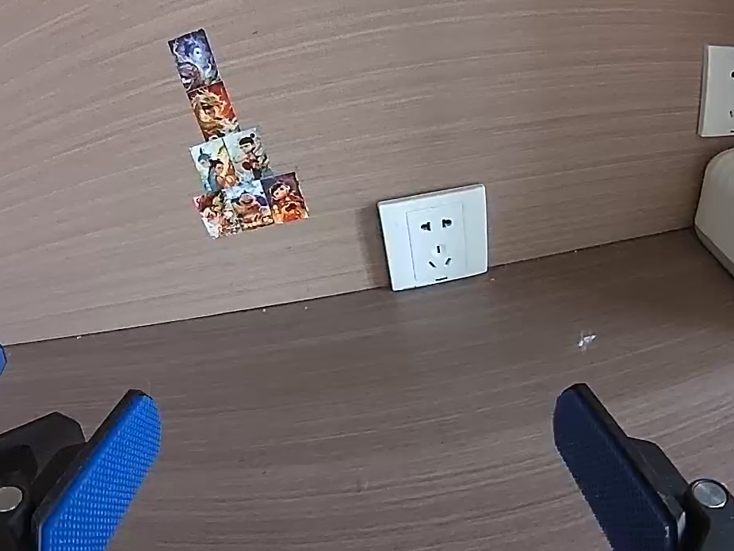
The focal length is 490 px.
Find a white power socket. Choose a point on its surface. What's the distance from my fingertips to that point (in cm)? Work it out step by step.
Where the fingertips would meet: pixel (360, 394), depth ≈ 12.9 cm
White power socket: pixel (434, 235), depth ≈ 38.7 cm
Forward = object depth − fingertip depth = 38.7 − 12.9 = 25.8 cm
Right of the fingertips ≈ 6.2 cm
Down from the fingertips ≈ -5.6 cm
Total distance = √(forward² + right² + down²) = √(25.8² + 6.2² + (-5.6)²) = 27.1 cm
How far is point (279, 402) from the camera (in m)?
0.341
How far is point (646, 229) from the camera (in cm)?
40.4
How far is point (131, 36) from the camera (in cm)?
29.1
